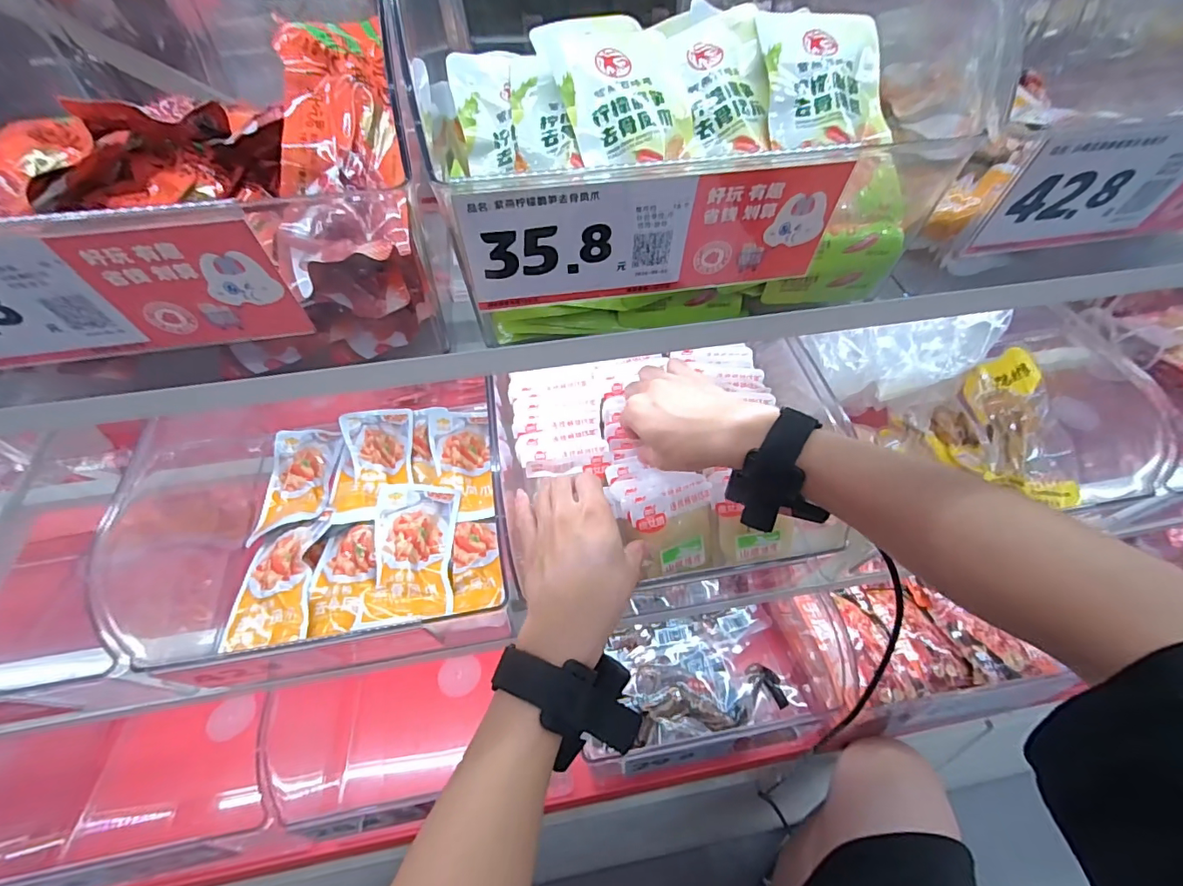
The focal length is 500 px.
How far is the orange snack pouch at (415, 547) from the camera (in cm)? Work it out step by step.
Opposite edges: (412, 483), (402, 623)
True span ≈ 11.8 cm
Span in the image = √((412 - 402)² + (623 - 483)²) = 140 px
Depth = focal length × true span / span in the image = 500 × 11.8 / 140 = 42.1 cm
